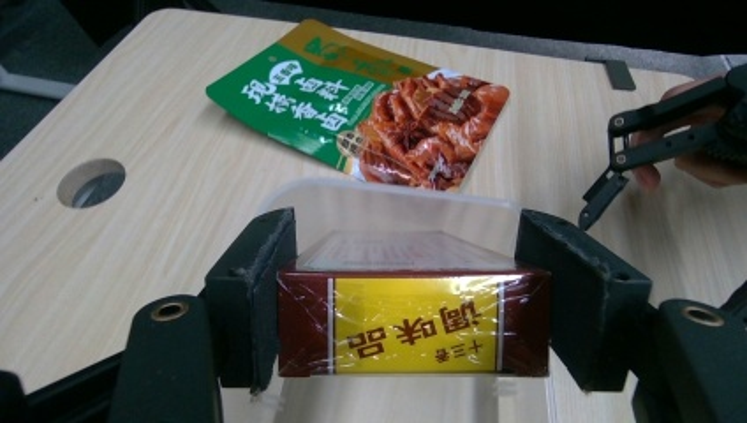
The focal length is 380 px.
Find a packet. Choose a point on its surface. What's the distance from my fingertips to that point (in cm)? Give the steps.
Where the fingertips would meet: at (408, 233), depth ≈ 11.2 cm
Packet: at (388, 117), depth ≈ 32.8 cm
Ahead = object depth - fingertip depth = 32.8 - 11.2 = 21.6 cm
Right of the fingertips ≈ 0.4 cm
Down from the fingertips ≈ -8.7 cm
Straight-line distance = √(ahead² + right² + down²) = √(21.6² + 0.4² + (-8.7)²) = 23.3 cm
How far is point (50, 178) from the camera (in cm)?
29.9
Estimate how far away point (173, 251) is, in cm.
26.6
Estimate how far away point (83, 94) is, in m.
0.357
